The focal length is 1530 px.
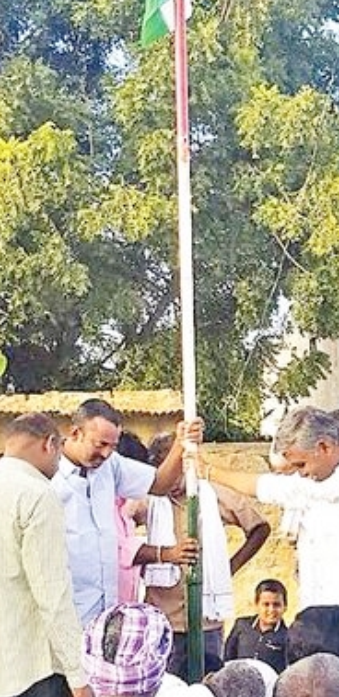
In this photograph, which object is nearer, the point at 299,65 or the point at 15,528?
the point at 15,528

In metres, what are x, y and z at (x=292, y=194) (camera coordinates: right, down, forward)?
(0.41, -0.52, 5.17)

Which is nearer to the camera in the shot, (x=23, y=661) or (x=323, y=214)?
(x=23, y=661)

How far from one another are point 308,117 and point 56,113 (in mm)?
871

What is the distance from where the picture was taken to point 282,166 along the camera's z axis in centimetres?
512

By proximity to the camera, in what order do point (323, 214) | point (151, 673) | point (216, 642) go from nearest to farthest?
point (151, 673) → point (216, 642) → point (323, 214)

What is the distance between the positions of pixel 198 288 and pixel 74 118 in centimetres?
73

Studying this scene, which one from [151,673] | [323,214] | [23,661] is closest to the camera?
[151,673]

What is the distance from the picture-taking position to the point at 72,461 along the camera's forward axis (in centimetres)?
324

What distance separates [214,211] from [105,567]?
2146 mm

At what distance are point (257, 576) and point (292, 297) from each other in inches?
38.2

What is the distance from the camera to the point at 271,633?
3.57 m

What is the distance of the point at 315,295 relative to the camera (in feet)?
17.1

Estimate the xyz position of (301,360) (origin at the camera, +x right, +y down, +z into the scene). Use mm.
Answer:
(459, 42, 5327)

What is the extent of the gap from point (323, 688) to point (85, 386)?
3.43 metres

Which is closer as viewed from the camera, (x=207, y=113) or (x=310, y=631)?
(x=310, y=631)

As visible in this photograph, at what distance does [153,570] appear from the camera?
3.53m

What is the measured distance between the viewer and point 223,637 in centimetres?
404

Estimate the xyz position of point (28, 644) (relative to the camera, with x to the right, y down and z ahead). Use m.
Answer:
(-0.26, 0.56, 2.87)

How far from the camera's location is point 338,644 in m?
2.43

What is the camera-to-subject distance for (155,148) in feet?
17.2

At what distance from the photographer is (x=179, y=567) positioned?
3.54m

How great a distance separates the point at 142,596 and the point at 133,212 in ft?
6.31
